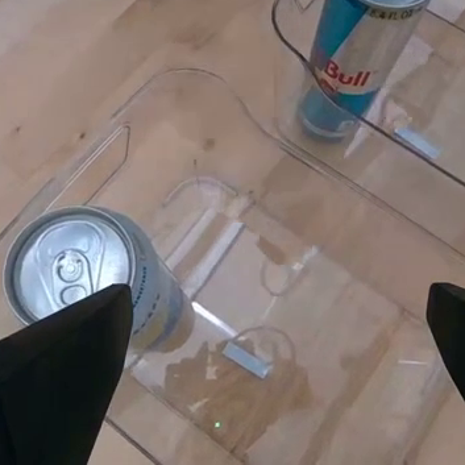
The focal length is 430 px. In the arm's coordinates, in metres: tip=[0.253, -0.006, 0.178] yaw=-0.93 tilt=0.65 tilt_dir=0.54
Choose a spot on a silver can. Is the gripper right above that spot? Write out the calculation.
Silver can: pixel (81, 275)
Where the gripper would land: (236, 344)
Gap right in the image ≈ -0.073 m
Gap up in the image ≈ 0.022 m
Image right, in the arm's axes = (cos(yaw), sin(yaw)) = (cos(-0.93), sin(-0.93)) = (0.598, -0.802)
Image up, in the arm's axes = (-sin(yaw), cos(yaw)) = (0.802, 0.598)
Move = gap right × image right + gap up × image up = -0.073 × (0.598, -0.802) + 0.022 × (0.802, 0.598) = (-0.026, 0.072) m
Target = tip + move = (0.253, -0.006) + (-0.026, 0.072) = (0.227, 0.066) m
Distance to move = √((-0.026)² + 0.072²) = 0.077 m
Lined up (within 0.02 m)? 0.077 ≥ 0.02, so no
